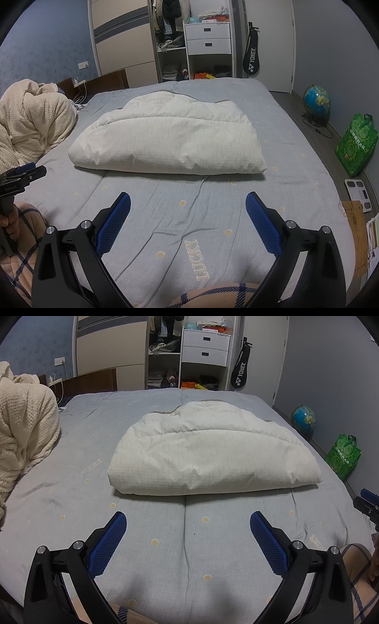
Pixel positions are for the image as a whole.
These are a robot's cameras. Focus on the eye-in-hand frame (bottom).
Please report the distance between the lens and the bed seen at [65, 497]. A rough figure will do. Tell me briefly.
Estimated at 27 cm.

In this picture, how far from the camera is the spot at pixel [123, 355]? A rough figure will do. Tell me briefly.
115 cm.

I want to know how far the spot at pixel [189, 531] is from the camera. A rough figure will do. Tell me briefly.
Looks like 26 cm.

